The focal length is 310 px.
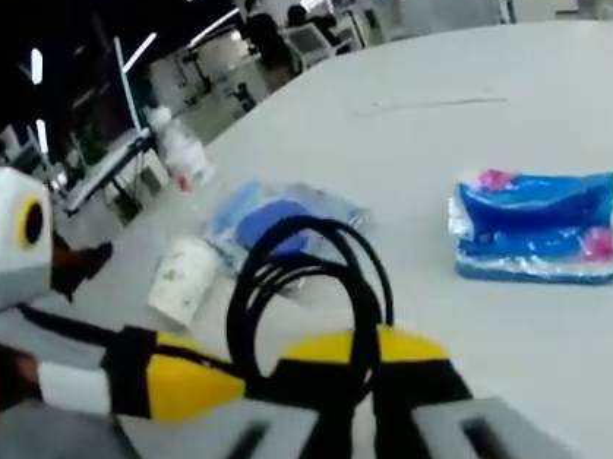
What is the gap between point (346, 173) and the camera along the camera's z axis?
37.7 cm

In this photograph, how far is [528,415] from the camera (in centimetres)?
11.1

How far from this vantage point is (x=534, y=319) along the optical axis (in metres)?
0.147

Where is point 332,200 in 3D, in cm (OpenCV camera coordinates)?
(2.7, -3.0, 31.8)

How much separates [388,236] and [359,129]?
0.821ft

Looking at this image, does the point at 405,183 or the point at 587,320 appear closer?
the point at 587,320

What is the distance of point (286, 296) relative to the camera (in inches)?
10.63

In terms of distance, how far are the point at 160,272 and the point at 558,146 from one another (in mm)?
429

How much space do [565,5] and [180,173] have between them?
482.3 cm

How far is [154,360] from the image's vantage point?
0.116 metres

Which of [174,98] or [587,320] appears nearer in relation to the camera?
[587,320]

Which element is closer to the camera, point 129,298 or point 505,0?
point 129,298

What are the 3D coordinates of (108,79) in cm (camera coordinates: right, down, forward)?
(-53.7, -35.7, 60.5)

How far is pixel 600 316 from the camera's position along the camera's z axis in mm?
117

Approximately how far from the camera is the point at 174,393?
10.6 cm

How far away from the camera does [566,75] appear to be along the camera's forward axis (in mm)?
304

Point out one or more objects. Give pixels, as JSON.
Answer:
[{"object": "cable", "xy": [306, 293]}]

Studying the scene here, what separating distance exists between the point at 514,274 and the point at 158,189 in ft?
7.475
